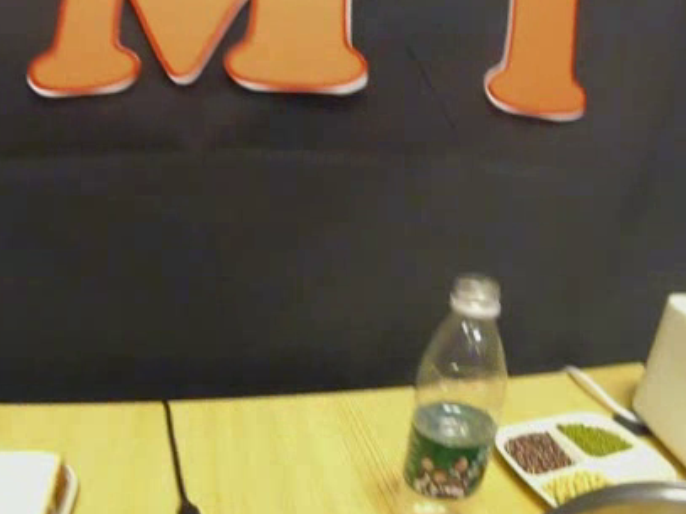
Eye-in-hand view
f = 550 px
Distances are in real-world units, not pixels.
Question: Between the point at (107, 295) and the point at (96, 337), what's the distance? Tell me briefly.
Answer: That's roughly 2.4 inches.

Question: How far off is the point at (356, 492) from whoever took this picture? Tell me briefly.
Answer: Approximately 17.0 inches.

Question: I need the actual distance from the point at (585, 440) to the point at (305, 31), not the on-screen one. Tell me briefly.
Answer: 23.0 inches

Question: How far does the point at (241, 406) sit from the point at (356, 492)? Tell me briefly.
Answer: I'd say 7.7 inches.

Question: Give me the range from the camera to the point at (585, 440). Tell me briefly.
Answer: Close to 20.1 inches.

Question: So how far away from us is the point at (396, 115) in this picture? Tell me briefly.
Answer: The depth is 22.9 inches.

